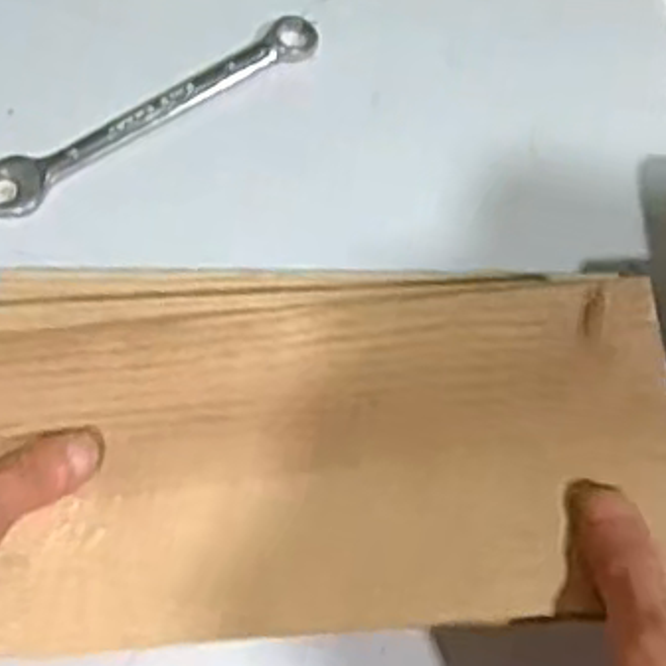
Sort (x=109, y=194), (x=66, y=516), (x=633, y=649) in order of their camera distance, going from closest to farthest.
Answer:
(x=633, y=649) < (x=66, y=516) < (x=109, y=194)

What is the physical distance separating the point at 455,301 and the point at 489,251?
0.12 m

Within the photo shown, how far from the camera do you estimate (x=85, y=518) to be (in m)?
0.45

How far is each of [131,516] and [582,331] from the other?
7.80 inches

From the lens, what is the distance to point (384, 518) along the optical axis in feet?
1.49

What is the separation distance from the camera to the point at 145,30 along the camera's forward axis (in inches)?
24.28

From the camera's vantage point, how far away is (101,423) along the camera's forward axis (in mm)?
458

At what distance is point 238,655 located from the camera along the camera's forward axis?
1.662ft

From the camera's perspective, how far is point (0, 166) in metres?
0.58

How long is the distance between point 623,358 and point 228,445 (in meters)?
0.16

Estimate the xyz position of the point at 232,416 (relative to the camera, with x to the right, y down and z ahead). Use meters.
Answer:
(-0.041, 0.034, 0.456)

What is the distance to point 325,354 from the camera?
47.0cm

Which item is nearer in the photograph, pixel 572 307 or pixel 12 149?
pixel 572 307

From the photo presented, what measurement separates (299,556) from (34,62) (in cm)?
32.0

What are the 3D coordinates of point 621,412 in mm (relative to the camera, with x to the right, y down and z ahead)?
(114, 31, 464)

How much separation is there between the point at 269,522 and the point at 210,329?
3.36 inches

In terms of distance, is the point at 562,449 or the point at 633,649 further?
the point at 562,449

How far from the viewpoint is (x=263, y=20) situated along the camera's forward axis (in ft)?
2.06

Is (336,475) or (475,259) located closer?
(336,475)

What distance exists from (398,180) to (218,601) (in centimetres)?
26.2

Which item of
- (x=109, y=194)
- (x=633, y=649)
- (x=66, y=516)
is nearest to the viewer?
(x=633, y=649)

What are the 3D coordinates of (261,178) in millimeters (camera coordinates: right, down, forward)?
(-38, -82, 600)

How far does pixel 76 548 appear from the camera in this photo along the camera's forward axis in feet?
1.45
